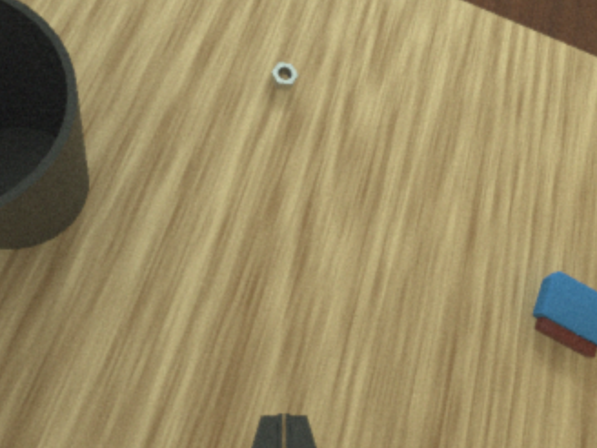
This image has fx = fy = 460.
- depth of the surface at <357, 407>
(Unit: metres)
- 0.221 metres, roughly.
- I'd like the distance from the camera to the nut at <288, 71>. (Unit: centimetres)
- Estimated at 26.0 centimetres.
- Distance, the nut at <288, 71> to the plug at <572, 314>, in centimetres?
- Around 20.3 centimetres.
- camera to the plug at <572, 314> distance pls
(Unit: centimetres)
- Close to 24.7 centimetres.
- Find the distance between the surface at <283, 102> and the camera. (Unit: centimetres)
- Maybe 25.8 centimetres.
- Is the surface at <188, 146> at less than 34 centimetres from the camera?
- yes
